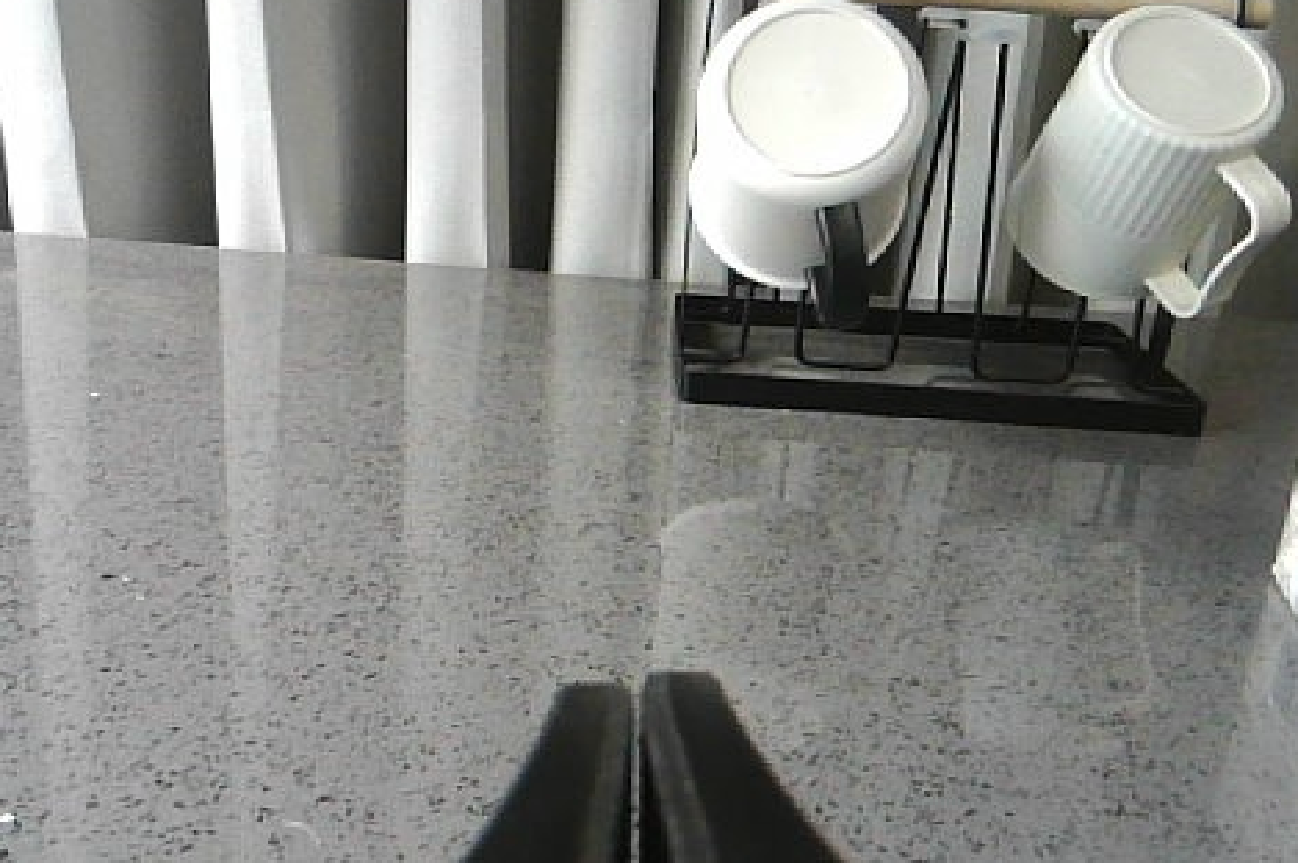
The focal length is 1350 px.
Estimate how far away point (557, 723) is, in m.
0.106
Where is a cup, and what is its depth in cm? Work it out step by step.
Pixel: (1169, 103)
Edges: (1055, 106), (1280, 230)
Size in pixels = sqrt((1280 - 1055)^2 + (230 - 106)^2) = 257 px
Actual size ≈ 9.8 cm
Depth = focal length * actual size / size in pixels = 1350 * 9.8 / 257 = 51.5 cm
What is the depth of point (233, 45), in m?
0.722
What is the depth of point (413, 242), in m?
0.774
